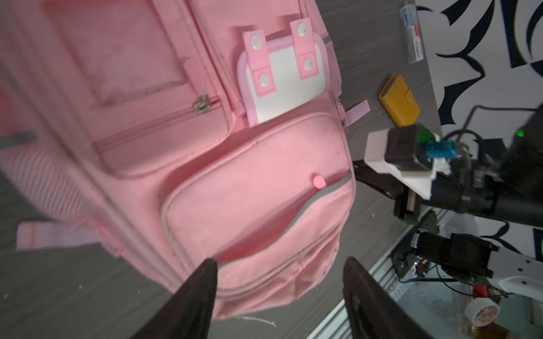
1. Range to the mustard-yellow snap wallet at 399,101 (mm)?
434 millimetres, roughly.
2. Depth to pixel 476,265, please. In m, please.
Close to 0.356 metres.
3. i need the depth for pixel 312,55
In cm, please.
About 21.6 centimetres.
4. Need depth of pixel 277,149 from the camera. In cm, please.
Approximately 20.3 centimetres.
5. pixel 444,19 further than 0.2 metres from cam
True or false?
True.
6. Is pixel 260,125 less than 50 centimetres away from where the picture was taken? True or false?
True.
